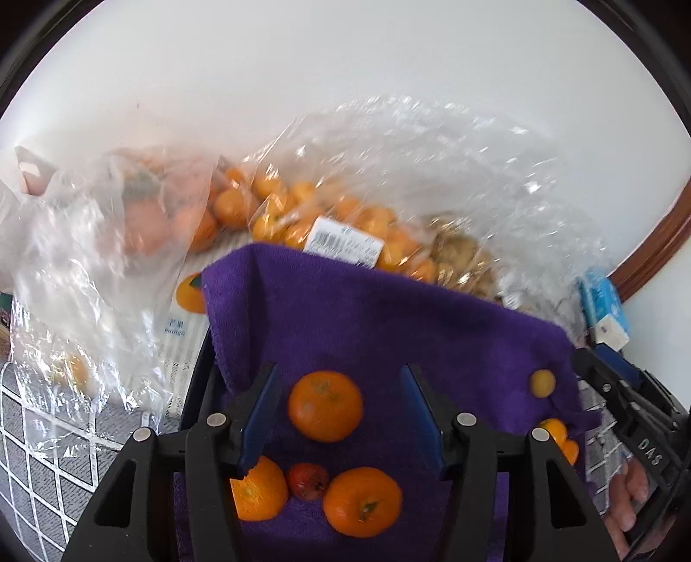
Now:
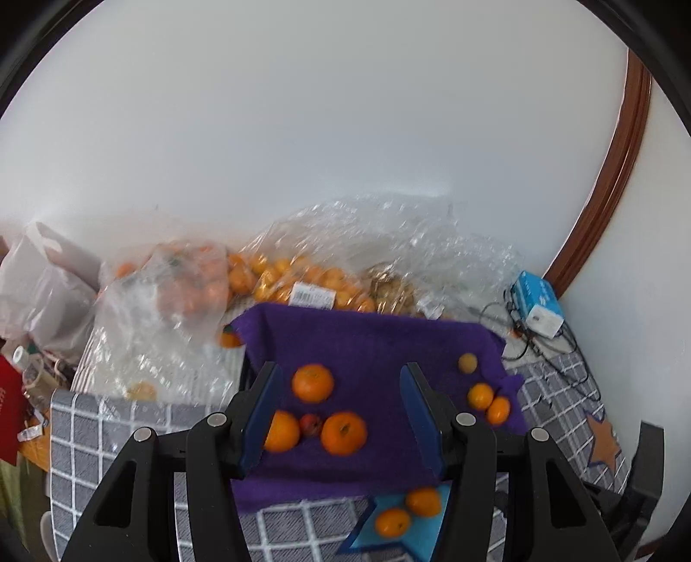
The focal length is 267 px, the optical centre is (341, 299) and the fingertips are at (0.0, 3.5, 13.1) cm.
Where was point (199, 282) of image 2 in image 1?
[165, 205]
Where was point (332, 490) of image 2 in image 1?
out of view
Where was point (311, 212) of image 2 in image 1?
[361, 108]
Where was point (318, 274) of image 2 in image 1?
[357, 210]
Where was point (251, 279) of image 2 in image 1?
[250, 204]
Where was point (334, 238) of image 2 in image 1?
[390, 160]
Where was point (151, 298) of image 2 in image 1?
[87, 225]
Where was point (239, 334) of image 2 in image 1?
[206, 293]
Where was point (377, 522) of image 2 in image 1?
out of view
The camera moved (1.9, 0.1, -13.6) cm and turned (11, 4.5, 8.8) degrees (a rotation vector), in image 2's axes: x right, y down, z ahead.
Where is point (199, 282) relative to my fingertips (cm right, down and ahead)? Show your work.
Same point in image 1: (165, 205)
Lens distortion: too large to triangulate
Depth by eye ≈ 29.0 cm
Right of the camera ≈ -17.2 cm
Down from the camera ≈ -2.1 cm
Offset = (right, down, depth) − fingertips = (-17.2, -2.1, 29.0) − (0.0, 3.5, 13.1) = (-17.2, -5.6, 15.9) cm
Would closing now pinch that exact spot? no
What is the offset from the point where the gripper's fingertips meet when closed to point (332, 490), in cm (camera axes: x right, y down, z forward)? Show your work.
Same point in image 1: out of view, so can't triangulate
Depth by eye ≈ 17.7 cm
Right of the camera ≈ -0.7 cm
Down from the camera ≈ 15.6 cm
Offset = (right, down, depth) − fingertips = (-0.7, 15.6, 17.7) − (0.0, 3.5, 13.1) = (-0.7, 12.1, 4.6) cm
Would closing now pinch that exact spot? no
